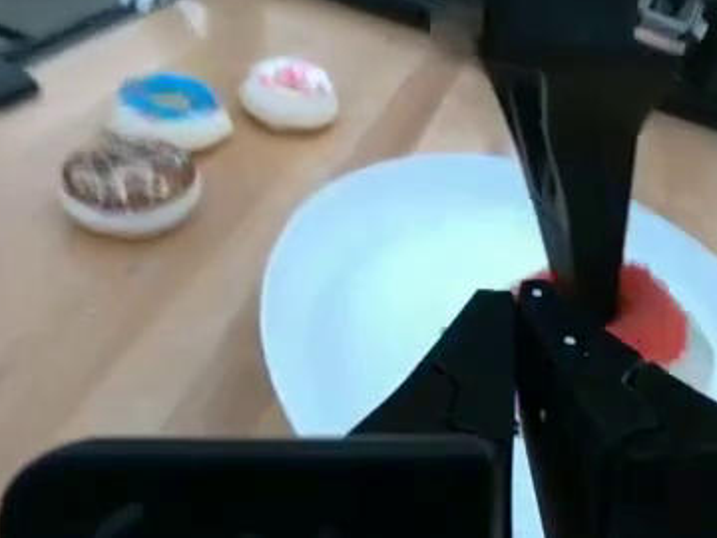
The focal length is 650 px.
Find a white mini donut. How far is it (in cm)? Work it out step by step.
Pixel: (289, 100)
Endpoints: (239, 94), (335, 94)
Apparent span = 335 - 239 = 96 px
Actual span ~ 4.7 cm
Depth = focal length * actual span / apparent span = 650 * 4.7 / 96 = 31.8 cm
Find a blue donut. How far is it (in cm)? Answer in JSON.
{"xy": [142, 90], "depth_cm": 28.1}
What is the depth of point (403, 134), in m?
0.341
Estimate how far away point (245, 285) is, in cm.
22.8
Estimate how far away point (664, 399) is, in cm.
6.3
